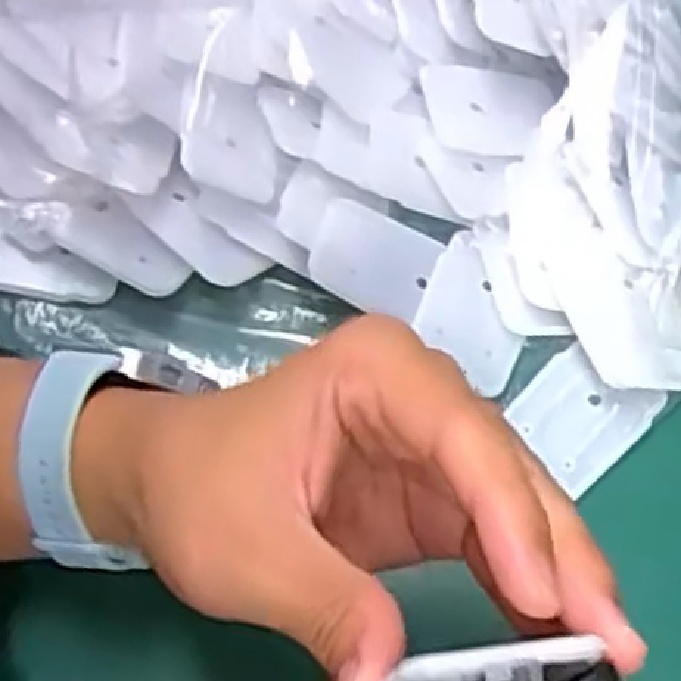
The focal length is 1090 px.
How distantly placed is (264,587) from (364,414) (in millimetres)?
46

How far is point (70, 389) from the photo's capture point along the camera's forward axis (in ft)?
1.097

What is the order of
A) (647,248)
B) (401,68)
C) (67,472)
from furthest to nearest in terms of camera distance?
1. (401,68)
2. (647,248)
3. (67,472)

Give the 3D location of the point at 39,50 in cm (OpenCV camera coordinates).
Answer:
(-11.9, -11.6, 44.5)

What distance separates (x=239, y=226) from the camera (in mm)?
446

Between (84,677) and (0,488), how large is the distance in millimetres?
76

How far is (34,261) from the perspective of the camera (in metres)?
0.459

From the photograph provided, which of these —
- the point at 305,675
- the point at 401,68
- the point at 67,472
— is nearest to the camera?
the point at 67,472

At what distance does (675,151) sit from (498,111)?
77mm

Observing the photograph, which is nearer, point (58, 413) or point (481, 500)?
point (481, 500)

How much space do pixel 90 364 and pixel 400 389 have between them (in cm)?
11.7

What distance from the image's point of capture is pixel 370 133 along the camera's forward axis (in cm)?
45.1

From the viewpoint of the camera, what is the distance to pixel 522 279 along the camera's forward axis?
0.425 meters

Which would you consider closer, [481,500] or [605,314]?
[481,500]

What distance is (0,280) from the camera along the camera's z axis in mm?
459

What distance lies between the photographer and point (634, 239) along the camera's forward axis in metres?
0.425

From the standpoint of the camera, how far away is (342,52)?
461 mm

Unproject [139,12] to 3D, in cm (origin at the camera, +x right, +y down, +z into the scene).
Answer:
(-8.1, -13.3, 44.7)

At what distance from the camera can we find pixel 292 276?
1.476 feet

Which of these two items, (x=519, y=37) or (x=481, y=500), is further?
(x=519, y=37)

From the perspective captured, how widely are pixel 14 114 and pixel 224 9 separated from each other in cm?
9.4

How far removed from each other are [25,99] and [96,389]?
0.165m

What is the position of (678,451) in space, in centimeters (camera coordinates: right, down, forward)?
(12.8, 4.2, 40.3)
